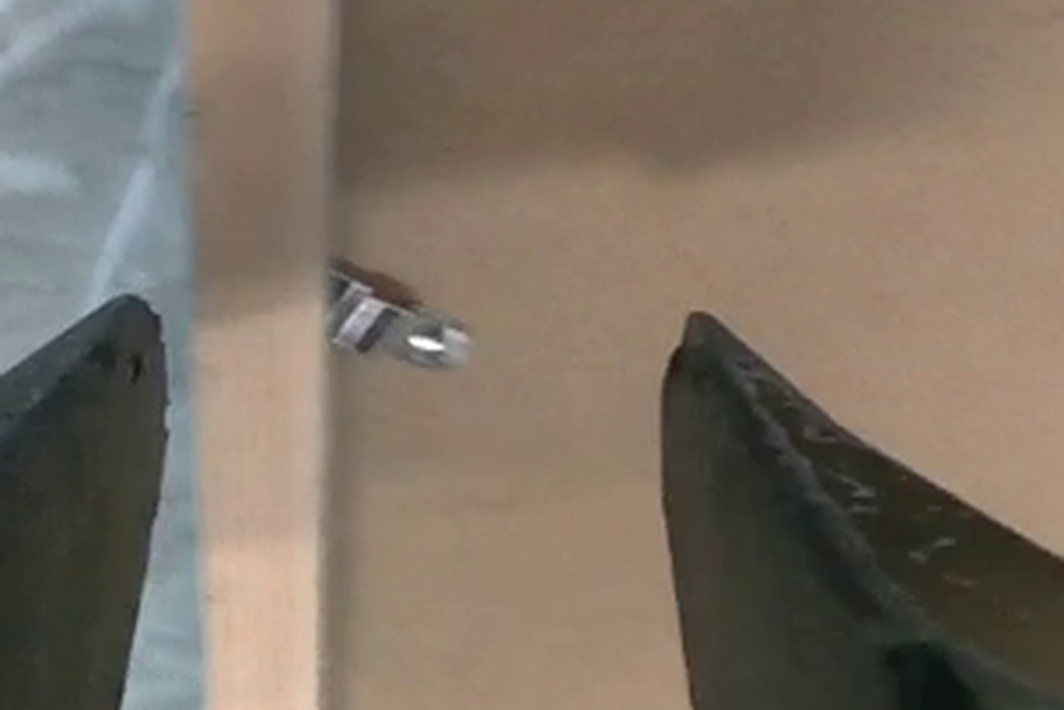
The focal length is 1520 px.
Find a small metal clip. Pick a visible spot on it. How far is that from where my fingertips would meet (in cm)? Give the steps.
Where the fingertips would meet: pixel (413, 334), depth ≈ 14.9 cm
Small metal clip: pixel (383, 323), depth ≈ 18.1 cm
Ahead = object depth − fingertip depth = 18.1 − 14.9 = 3.2 cm
Right of the fingertips ≈ -0.5 cm
Down from the fingertips ≈ 0.2 cm
Distance = √(ahead² + right² + down²) = √(3.2² + (-0.5)² + 0.2²) = 3.2 cm
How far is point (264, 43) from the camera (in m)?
0.16
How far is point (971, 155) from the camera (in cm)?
17.9
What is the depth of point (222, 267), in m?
0.17
